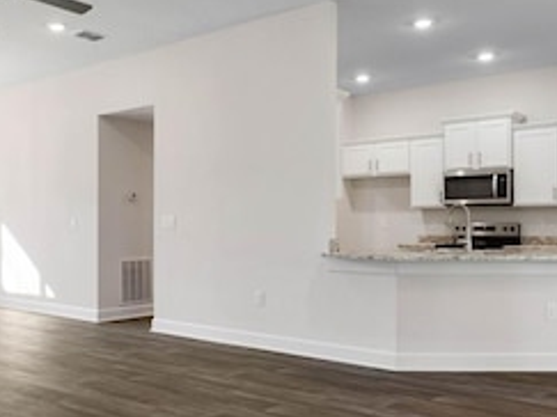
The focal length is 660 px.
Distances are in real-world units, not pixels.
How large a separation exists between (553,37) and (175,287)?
4.54 meters

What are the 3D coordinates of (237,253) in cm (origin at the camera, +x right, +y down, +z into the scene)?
(-43, 43, 638)

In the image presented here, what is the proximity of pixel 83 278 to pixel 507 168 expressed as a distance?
16.8 feet

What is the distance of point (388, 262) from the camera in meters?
5.51

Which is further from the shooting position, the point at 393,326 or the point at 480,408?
the point at 393,326

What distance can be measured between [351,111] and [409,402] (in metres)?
6.00

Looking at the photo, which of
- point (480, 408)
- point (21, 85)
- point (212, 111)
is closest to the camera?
point (480, 408)

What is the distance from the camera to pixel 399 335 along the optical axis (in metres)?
5.56

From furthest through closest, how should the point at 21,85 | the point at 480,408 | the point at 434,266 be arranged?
the point at 21,85
the point at 434,266
the point at 480,408

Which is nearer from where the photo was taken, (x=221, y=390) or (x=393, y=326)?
(x=221, y=390)

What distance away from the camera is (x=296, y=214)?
6025 mm

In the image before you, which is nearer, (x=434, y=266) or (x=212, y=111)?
(x=434, y=266)

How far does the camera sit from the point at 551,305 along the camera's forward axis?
5.77 m

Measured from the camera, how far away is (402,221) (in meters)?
9.52

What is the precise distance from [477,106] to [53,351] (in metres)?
6.11

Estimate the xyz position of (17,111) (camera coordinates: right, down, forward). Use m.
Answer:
(-3.53, -1.32, 8.44)

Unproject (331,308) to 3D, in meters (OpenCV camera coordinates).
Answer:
(0.40, 0.85, 5.86)

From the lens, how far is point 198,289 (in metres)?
6.67

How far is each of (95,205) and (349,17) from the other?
137 inches

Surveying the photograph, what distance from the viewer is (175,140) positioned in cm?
687

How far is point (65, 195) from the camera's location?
7.89m

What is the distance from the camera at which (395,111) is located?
9611 mm

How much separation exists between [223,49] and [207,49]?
0.71 feet
